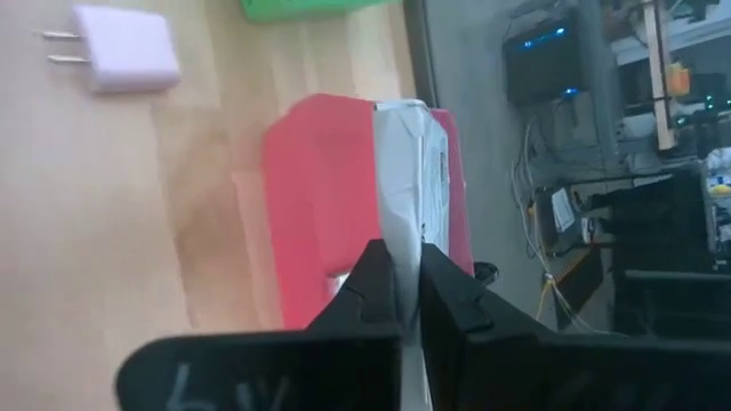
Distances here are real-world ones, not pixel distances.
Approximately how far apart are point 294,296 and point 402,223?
199 mm

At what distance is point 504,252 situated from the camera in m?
2.409

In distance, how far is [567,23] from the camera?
8.413 ft

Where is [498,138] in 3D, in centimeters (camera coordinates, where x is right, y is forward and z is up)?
(89.8, 251.0, 43.7)

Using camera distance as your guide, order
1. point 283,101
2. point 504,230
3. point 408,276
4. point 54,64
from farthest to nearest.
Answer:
point 504,230 > point 283,101 > point 54,64 > point 408,276

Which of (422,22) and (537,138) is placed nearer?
(422,22)

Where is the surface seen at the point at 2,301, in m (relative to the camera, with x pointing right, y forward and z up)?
(-0.177, 0.179, -0.048)

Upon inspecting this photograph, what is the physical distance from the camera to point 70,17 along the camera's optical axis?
206 mm

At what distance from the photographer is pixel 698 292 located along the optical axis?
10.320 feet

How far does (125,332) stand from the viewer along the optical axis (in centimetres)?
21.2

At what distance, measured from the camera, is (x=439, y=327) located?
0.207 ft

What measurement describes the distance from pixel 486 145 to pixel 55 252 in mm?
2401

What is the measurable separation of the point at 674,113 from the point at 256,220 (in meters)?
3.332

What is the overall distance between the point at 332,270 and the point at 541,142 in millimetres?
3140

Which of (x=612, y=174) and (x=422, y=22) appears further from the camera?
(x=612, y=174)

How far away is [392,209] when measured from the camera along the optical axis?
9.0 centimetres

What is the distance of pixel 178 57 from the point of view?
9.72 inches

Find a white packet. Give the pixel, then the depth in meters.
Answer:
[402,171], 0.089 meters
